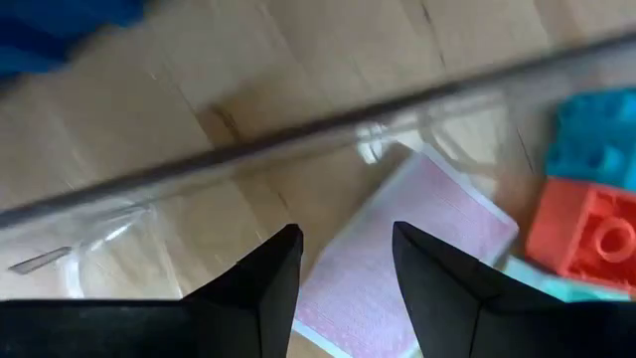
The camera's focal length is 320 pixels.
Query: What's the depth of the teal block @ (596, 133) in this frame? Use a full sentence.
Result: In this image, the depth of the teal block @ (596, 133) is roughly 11.7 cm.
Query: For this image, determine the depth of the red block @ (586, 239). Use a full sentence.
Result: The red block @ (586, 239) appears at a camera distance of 11.6 cm.
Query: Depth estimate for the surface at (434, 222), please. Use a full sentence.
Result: In this image, the depth of the surface at (434, 222) is roughly 12.7 cm.
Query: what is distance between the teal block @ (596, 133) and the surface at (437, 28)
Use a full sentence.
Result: The straight-line distance between the teal block @ (596, 133) and the surface at (437, 28) is 7.0 cm.
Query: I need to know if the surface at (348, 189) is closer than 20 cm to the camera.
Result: Yes.
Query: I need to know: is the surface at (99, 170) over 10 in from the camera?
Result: No.
